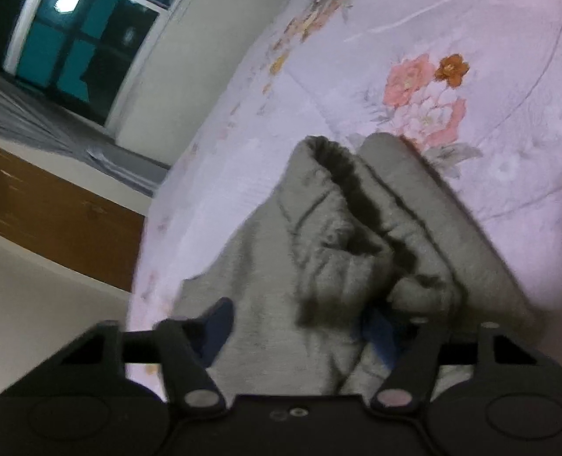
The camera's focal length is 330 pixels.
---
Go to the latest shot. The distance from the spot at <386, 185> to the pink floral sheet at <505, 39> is 14.0 cm.
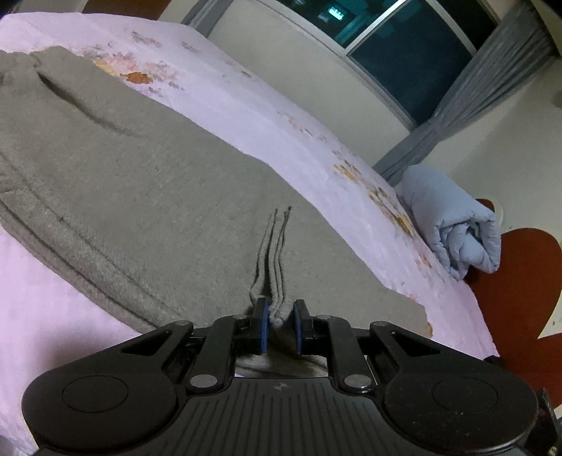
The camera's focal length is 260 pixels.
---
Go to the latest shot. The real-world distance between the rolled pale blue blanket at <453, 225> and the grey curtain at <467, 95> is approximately 122.8 cm.
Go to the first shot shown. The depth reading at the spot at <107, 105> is 166.5 cm.
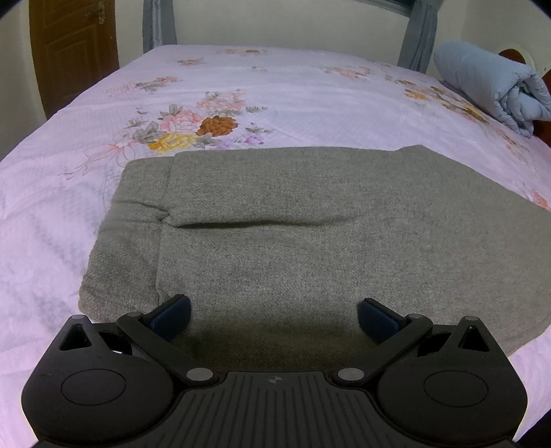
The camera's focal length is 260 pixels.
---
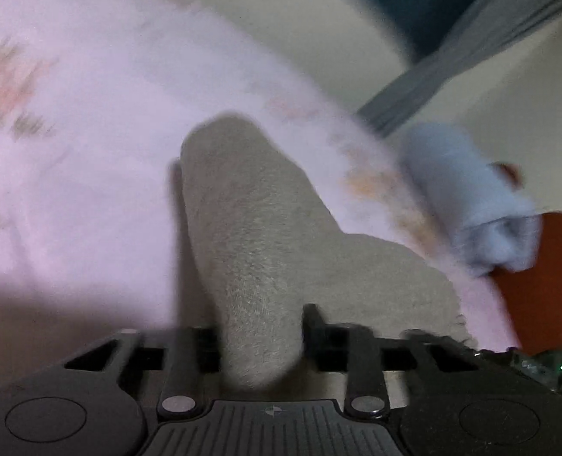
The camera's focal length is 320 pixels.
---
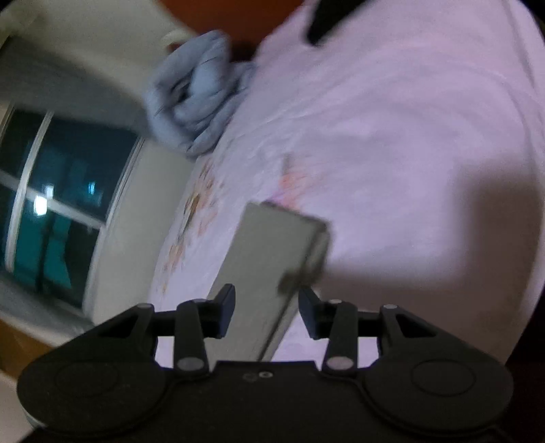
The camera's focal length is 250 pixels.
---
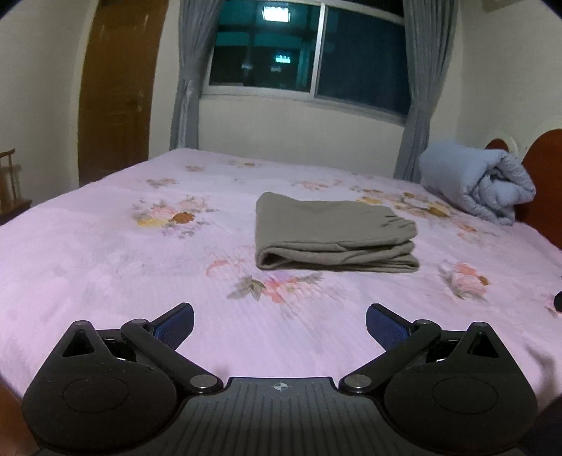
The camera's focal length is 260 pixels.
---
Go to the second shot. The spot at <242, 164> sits 27.1 cm from the camera.
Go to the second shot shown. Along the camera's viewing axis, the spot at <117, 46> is 32.5 cm out.
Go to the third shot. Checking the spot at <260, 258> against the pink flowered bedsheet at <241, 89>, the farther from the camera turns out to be the pink flowered bedsheet at <241, 89>.
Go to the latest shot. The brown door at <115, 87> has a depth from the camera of 154.1 cm.
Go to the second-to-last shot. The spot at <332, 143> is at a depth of 22.6 cm.
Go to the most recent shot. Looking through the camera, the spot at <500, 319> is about 30.2 cm away.
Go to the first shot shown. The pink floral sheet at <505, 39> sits 15.5 cm from the camera.
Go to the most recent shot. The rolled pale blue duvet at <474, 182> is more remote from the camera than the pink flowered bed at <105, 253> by 50.9 cm.
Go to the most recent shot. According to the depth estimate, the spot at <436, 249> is 53.0 cm from the camera.
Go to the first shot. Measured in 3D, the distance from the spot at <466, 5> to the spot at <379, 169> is 18.3 cm.
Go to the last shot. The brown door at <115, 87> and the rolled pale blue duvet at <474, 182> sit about 248.2 cm from each other.
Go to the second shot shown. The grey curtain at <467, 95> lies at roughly 130.0 cm from the camera.
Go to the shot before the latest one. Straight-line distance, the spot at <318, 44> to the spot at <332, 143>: 28.5 cm.
